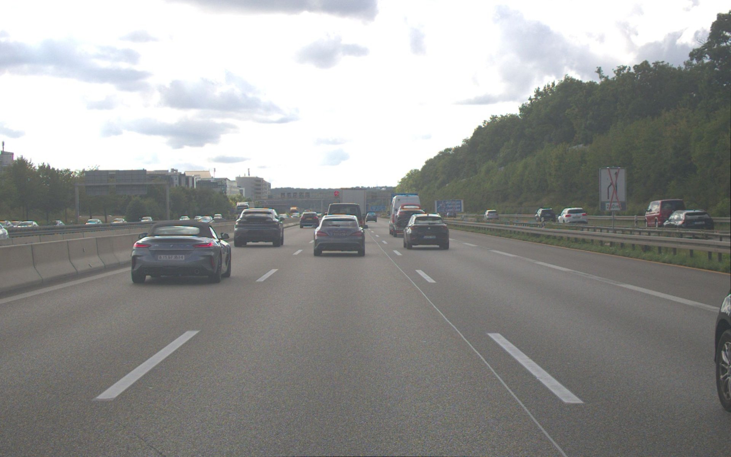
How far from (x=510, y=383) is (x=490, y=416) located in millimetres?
1831

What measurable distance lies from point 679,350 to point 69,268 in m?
17.8

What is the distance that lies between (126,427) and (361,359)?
4.60 m

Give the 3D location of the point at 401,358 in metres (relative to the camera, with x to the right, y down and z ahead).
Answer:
(0.40, 1.40, 13.73)

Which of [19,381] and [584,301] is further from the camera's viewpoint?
[584,301]

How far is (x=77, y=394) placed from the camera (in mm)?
10839

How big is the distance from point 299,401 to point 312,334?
5.57 m

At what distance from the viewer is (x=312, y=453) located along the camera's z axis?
324 inches

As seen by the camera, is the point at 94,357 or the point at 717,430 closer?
the point at 717,430

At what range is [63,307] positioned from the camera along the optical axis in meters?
20.2

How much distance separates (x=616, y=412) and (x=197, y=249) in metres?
16.2

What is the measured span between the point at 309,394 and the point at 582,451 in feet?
10.2

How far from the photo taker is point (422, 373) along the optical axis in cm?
1241

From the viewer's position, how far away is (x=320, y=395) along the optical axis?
10.8 metres

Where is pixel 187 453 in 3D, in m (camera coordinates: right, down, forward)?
(-1.11, 1.44, 8.27)

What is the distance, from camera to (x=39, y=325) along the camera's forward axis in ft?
57.1

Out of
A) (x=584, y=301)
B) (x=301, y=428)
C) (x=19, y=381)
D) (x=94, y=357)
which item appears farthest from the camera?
(x=584, y=301)

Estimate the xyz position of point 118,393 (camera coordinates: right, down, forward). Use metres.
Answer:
(-2.03, 1.41, 10.88)

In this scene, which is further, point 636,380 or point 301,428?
point 636,380

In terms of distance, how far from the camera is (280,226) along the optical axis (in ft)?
179

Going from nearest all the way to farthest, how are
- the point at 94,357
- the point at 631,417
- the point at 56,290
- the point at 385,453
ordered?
the point at 385,453 < the point at 631,417 < the point at 94,357 < the point at 56,290

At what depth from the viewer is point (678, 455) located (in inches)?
326

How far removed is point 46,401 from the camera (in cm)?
1047
